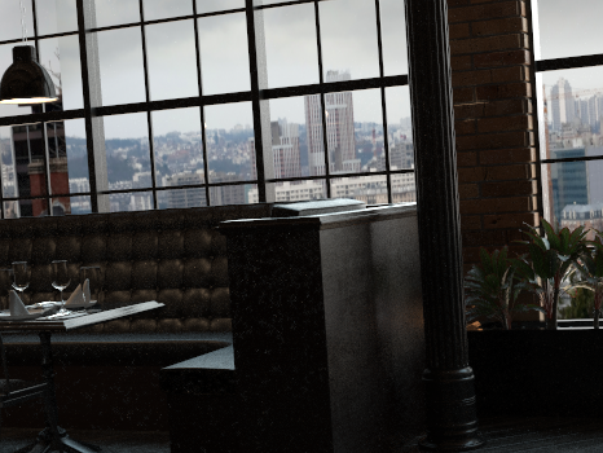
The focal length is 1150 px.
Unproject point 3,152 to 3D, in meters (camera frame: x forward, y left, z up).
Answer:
(7.95, 2.06, 0.51)

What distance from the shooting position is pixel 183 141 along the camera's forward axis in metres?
7.39

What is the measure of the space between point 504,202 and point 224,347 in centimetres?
175

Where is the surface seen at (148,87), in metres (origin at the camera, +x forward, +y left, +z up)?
(7.45, 0.99, 0.90)

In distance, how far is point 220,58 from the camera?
23.8 feet

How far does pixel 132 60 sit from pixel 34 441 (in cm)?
285

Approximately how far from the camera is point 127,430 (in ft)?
20.8

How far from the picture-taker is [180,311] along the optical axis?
6.70 m

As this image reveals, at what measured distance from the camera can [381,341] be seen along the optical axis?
5.30 metres

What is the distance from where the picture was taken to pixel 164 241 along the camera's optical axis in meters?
6.80

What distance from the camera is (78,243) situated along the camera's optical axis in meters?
7.05

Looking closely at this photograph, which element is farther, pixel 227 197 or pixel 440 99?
pixel 227 197

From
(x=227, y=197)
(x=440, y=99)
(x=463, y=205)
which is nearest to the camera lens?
(x=440, y=99)

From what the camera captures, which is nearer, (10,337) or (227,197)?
(10,337)

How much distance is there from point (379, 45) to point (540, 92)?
39.3 inches

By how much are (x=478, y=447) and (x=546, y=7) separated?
2554mm

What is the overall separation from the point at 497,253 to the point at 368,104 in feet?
4.23

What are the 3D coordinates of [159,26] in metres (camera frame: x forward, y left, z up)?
(7.41, 0.91, 1.29)

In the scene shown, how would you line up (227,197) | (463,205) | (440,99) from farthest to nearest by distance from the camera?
(227,197), (463,205), (440,99)

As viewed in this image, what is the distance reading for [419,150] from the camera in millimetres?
5382

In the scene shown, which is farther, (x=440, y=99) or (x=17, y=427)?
(x=17, y=427)

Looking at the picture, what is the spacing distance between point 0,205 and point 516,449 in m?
4.25

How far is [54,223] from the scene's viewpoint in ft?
23.4
